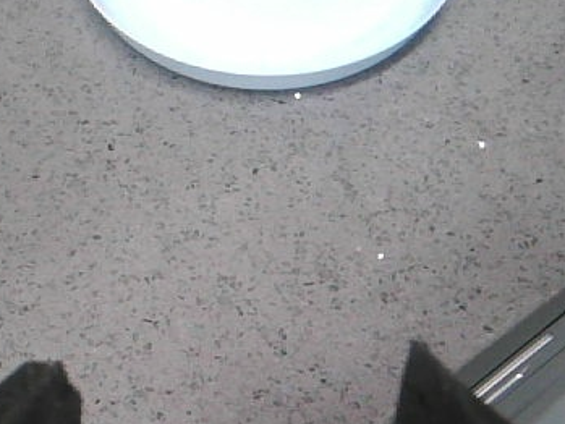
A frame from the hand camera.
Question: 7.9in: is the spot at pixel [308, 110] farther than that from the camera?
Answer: Yes

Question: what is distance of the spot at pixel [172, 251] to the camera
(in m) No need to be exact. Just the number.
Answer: 0.31

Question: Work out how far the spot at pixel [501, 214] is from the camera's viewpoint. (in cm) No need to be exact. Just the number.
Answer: 32

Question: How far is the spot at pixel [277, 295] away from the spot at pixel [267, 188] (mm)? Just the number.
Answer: 49

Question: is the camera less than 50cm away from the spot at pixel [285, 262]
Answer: Yes

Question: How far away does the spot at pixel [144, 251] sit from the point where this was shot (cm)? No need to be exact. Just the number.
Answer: 30

